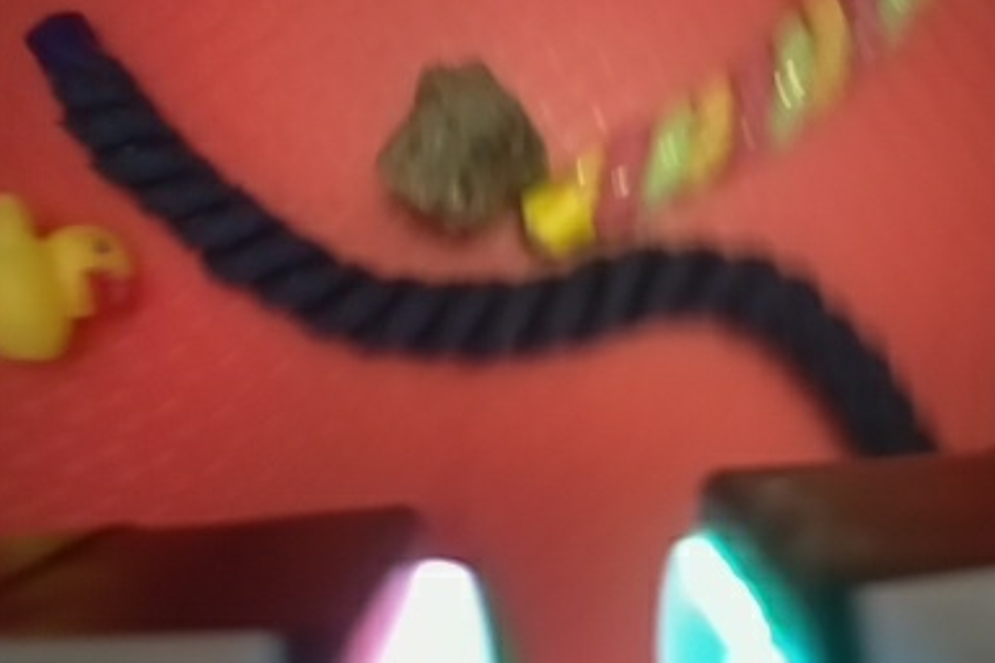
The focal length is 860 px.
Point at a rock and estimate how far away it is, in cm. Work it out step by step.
Position in the image: (467, 151)
Opposite edges: (406, 203), (512, 97)
Apparent size = sqrt((512 - 406)^2 + (203 - 97)^2) = 150 px
Physical size: about 3.0 cm
Depth = focal length * physical size / apparent size = 860 * 3.0 / 150 = 17.2 cm
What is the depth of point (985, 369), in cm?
19.6
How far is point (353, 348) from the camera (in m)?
0.182
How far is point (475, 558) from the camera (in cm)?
18.5
